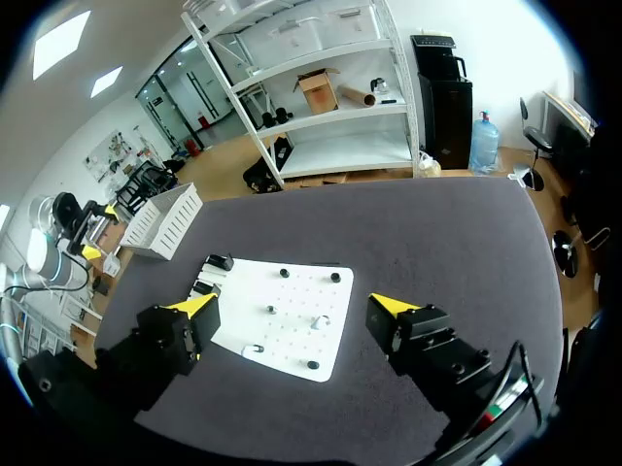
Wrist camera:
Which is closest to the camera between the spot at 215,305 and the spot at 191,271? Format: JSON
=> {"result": "spot at 215,305"}
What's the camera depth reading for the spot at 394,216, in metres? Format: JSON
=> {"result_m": 0.313}
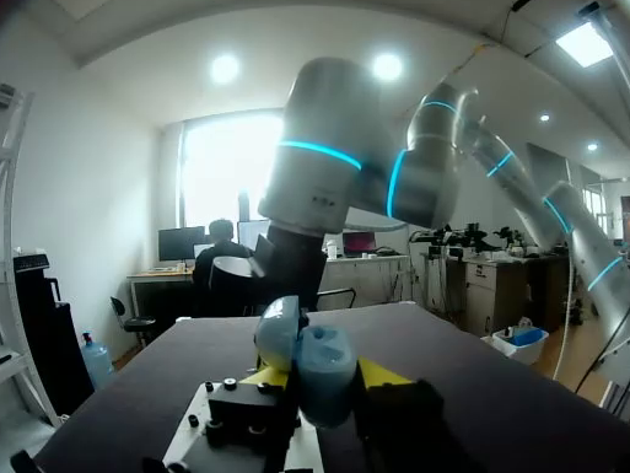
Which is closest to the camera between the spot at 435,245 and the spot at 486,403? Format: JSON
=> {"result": "spot at 486,403"}
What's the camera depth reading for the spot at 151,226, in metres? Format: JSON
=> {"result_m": 2.609}
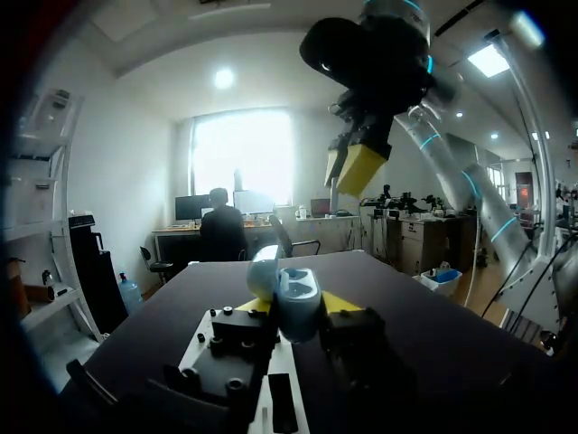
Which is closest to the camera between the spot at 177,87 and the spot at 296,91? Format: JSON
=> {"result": "spot at 177,87"}
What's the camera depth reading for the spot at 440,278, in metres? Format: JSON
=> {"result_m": 1.203}
